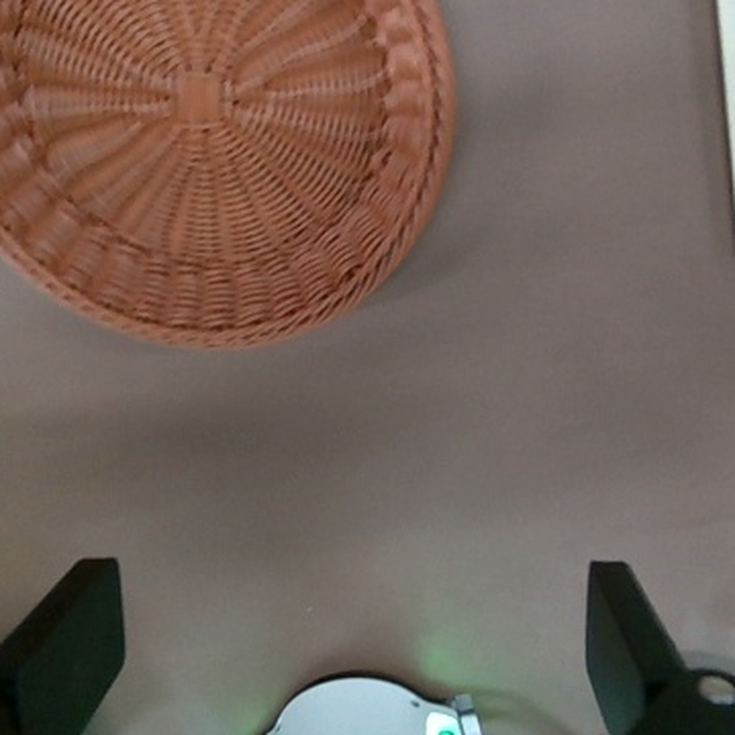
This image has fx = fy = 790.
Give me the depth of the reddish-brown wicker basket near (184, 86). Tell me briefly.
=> The reddish-brown wicker basket near (184, 86) sits about 47 centimetres away.
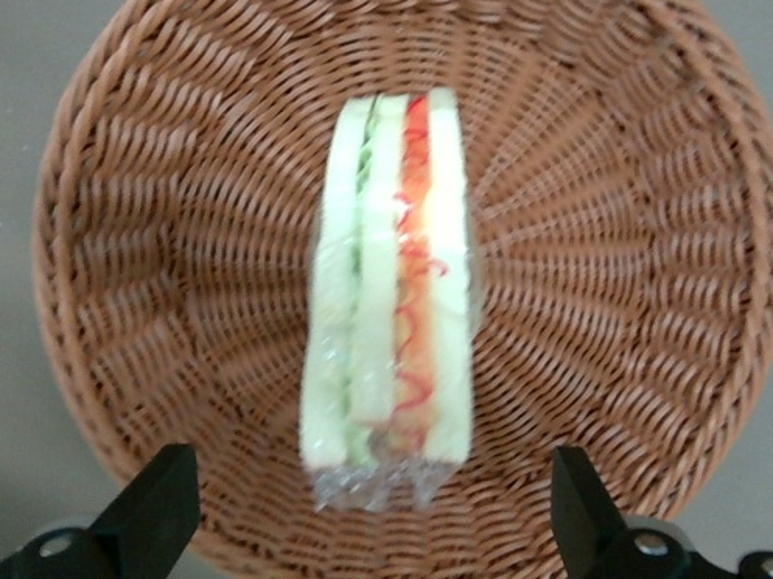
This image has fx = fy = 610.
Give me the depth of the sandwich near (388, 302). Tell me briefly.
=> The sandwich near (388, 302) sits about 19 centimetres away.
